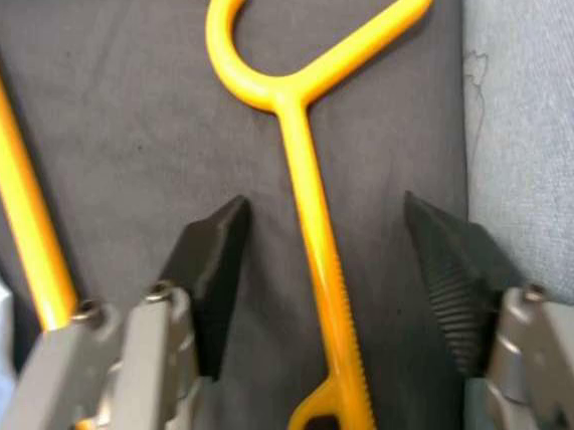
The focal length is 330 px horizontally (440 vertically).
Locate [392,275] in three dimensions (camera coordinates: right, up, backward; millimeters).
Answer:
(50, -21, -151)

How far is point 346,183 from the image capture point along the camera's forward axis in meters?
0.156

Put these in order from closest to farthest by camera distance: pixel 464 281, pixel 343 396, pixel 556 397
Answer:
pixel 556 397 → pixel 464 281 → pixel 343 396

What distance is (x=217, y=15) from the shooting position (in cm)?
15.5

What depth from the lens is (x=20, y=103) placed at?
15.3 centimetres

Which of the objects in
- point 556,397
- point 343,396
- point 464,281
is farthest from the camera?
point 343,396

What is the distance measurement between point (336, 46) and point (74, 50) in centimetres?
12.4

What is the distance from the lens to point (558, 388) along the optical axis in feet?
0.212

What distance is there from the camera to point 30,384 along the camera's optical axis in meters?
0.065

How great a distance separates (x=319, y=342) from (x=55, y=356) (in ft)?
0.332

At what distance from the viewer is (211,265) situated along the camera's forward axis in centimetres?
9.7

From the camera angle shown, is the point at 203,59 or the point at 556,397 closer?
the point at 556,397

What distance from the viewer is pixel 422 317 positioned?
0.488ft

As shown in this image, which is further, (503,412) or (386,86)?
(386,86)

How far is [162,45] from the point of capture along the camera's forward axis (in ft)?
0.525

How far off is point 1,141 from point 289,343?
139 mm

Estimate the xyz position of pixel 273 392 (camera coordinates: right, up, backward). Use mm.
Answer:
(-6, -58, -141)

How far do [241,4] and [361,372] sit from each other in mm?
142

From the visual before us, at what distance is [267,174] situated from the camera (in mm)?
154

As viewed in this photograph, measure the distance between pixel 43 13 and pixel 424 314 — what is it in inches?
8.27

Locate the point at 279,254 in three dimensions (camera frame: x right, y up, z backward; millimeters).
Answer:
(-3, -14, -149)

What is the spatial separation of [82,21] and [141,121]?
0.048 metres

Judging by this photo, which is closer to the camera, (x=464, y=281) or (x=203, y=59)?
(x=464, y=281)
